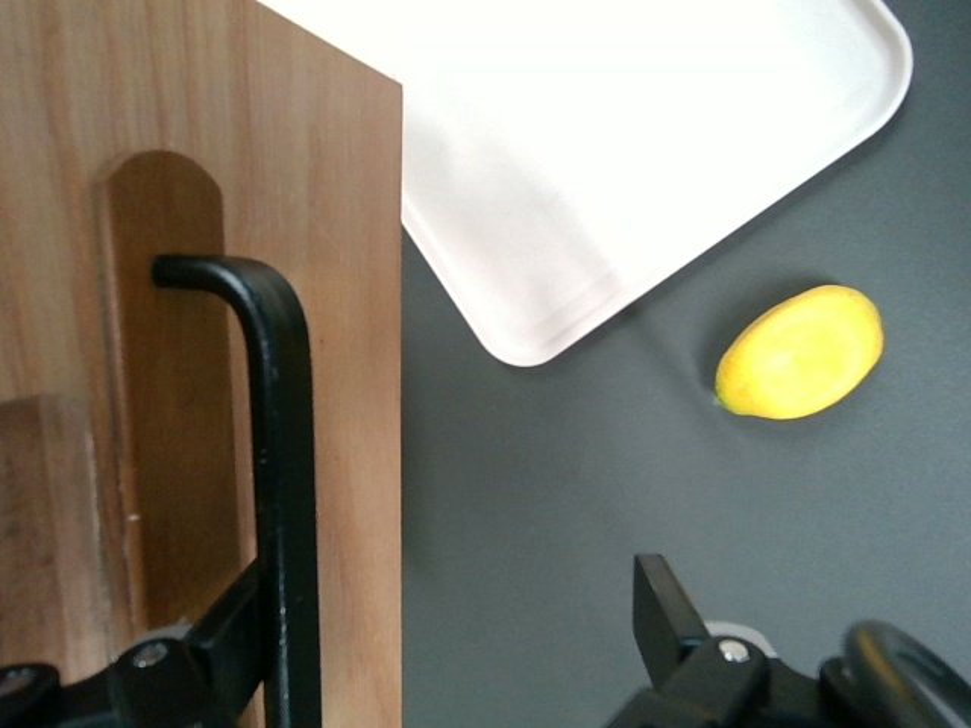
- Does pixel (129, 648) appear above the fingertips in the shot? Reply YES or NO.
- NO.
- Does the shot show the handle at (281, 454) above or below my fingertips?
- Above.
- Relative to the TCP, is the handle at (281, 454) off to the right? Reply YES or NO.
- NO.
